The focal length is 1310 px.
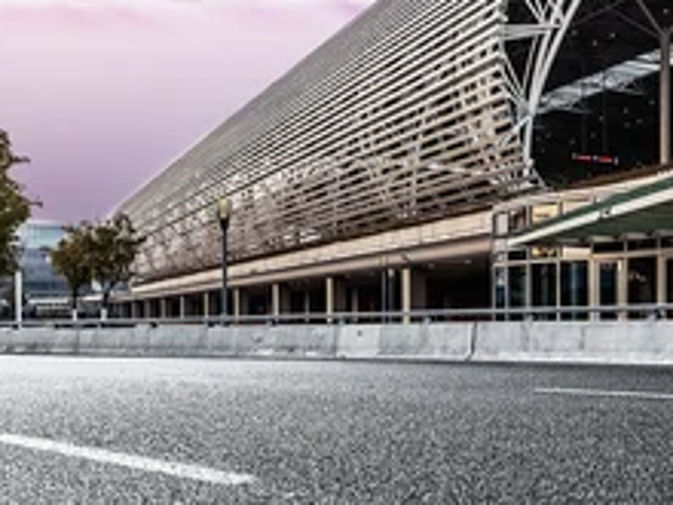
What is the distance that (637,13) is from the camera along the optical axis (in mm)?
63898

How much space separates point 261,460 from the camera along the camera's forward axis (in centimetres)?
607

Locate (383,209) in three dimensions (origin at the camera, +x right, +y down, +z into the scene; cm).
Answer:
(235, -208, 6420)

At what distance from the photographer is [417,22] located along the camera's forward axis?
201ft

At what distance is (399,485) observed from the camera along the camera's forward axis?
16.9 feet

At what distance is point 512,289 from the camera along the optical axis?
54141 mm

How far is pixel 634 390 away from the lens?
10.6m

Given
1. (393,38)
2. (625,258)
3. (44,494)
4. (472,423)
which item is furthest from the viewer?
(393,38)

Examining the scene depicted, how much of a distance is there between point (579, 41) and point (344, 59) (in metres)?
13.6

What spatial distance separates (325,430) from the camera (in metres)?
7.39

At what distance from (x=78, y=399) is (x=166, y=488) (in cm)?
508

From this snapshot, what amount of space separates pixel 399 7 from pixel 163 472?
6168 centimetres

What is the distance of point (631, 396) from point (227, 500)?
546 centimetres

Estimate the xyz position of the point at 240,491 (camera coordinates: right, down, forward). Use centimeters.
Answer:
(-35, 90, 509)

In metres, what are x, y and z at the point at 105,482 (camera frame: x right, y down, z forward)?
(-0.90, 0.91, 5.46)

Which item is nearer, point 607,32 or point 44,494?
point 44,494

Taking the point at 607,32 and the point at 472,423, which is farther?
the point at 607,32

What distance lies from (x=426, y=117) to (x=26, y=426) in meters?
51.6

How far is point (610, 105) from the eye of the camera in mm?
74165

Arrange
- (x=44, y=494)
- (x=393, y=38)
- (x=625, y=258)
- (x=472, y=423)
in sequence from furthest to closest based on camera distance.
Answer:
(x=393, y=38) → (x=625, y=258) → (x=472, y=423) → (x=44, y=494)

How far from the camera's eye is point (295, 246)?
77.8m

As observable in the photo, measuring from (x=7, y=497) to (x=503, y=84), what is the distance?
4793cm
